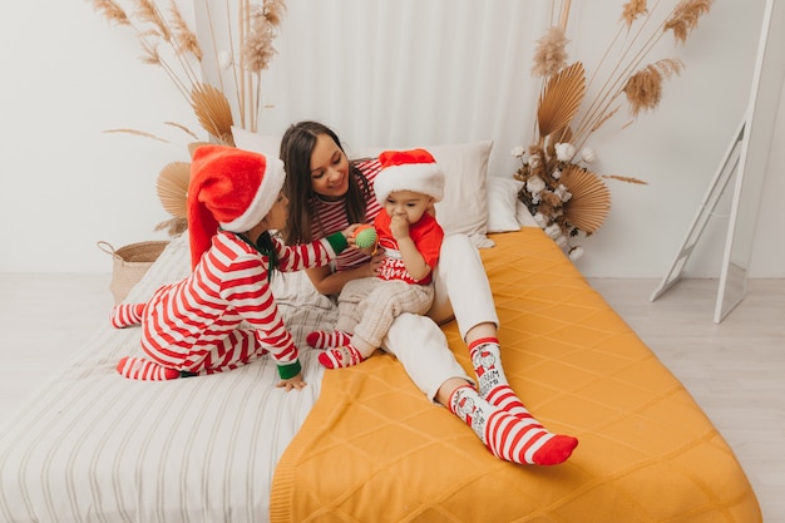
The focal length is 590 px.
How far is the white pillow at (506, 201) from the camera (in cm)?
242.4
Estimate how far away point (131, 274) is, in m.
2.398
